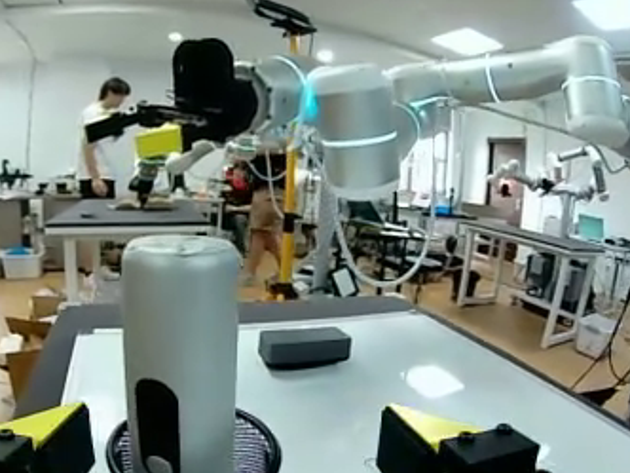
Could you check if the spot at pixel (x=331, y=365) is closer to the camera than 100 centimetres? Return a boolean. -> true
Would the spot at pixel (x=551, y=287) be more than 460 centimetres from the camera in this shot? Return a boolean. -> false
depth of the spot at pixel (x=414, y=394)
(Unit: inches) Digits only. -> 17.0
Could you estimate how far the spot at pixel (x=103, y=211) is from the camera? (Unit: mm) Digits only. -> 1747
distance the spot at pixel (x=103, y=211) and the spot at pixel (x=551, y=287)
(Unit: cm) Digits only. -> 377.0
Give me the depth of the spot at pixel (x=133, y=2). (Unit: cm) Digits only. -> 308.2
